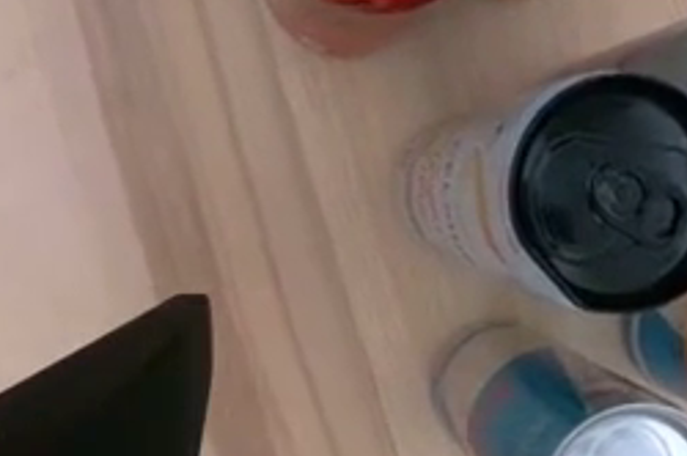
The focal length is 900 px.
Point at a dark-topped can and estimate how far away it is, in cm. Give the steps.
Position in the image: (564, 190)
Opposite edges: (533, 94), (619, 311)
Apparent size = √((619 − 533)² + (311 − 94)²) = 233 px
Actual size ≈ 5.3 cm
Depth = focal length × actual size ÷ apparent size = 900 × 5.3 ÷ 233 = 20.5 cm
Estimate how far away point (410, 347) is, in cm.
35.4
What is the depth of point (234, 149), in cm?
38.7
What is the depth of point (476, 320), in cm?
35.7
